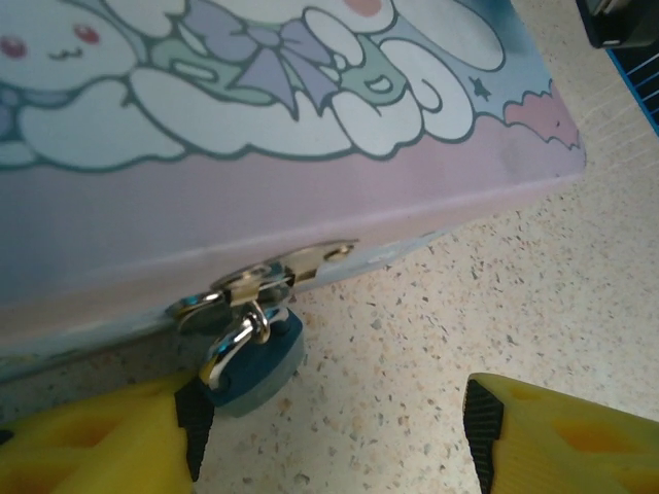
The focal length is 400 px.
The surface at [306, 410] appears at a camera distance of 11.4 cm.
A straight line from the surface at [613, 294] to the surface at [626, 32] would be 21.3 cm long.
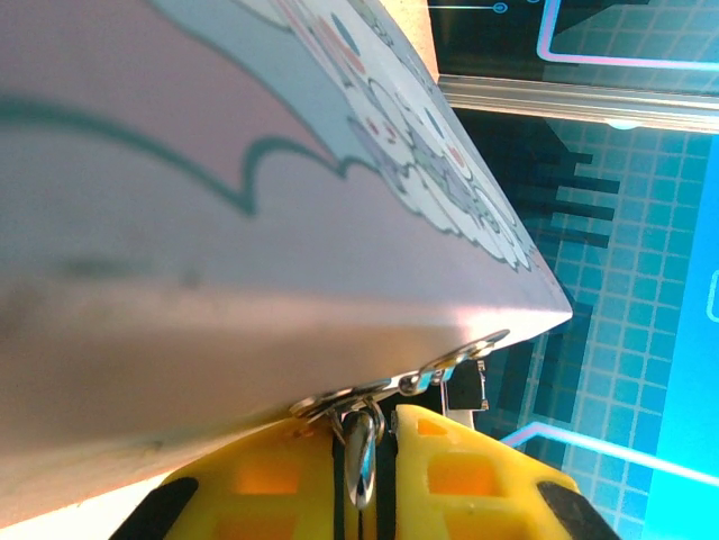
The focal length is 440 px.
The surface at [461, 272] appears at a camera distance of 7.8 cm.
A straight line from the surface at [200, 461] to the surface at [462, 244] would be 6.0 cm long.
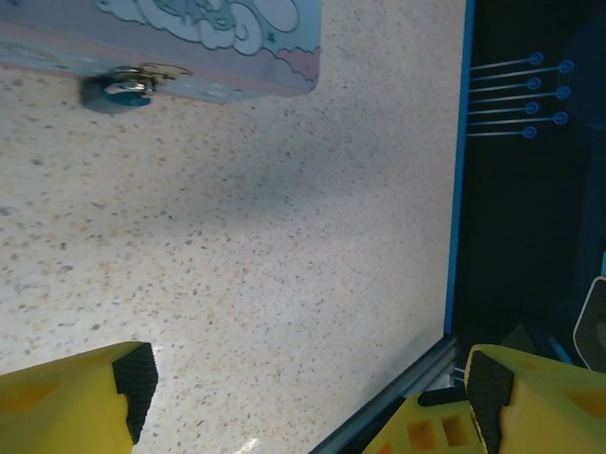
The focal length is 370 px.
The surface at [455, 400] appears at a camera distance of 14.0 cm.
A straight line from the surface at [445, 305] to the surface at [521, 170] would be 25.0 cm long.
